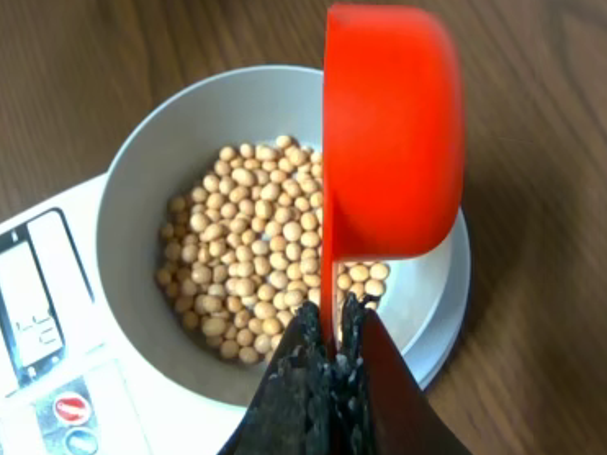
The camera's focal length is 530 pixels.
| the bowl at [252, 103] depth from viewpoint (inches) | 8 |
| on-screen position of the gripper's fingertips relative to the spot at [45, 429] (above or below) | above |
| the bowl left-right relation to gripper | left |
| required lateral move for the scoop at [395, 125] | right |
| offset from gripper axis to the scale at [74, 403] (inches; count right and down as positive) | [-4, 4] |
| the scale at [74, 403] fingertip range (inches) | 7 |
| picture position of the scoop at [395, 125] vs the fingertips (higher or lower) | higher |
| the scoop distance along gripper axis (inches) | 1 |
